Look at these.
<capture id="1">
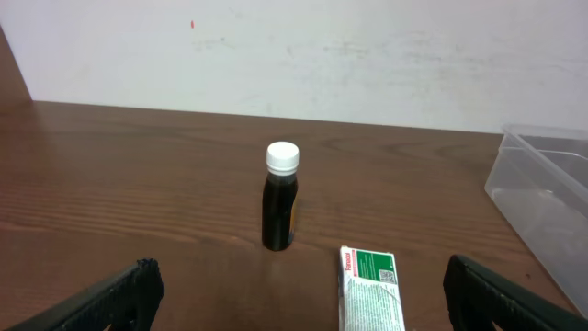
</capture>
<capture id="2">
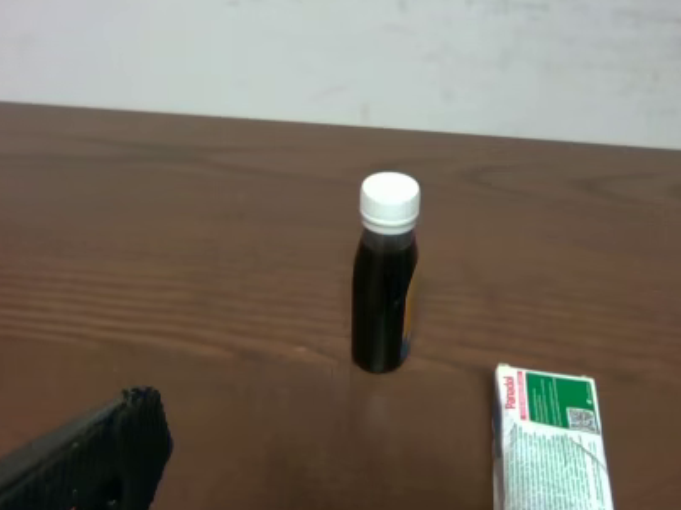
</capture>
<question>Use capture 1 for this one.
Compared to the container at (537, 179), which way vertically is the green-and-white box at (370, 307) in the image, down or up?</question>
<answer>down</answer>
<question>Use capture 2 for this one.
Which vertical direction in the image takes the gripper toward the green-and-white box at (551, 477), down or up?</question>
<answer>down</answer>
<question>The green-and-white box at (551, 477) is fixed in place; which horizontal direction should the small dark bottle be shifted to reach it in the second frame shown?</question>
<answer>right</answer>
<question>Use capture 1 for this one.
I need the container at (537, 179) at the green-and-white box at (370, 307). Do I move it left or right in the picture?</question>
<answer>left</answer>
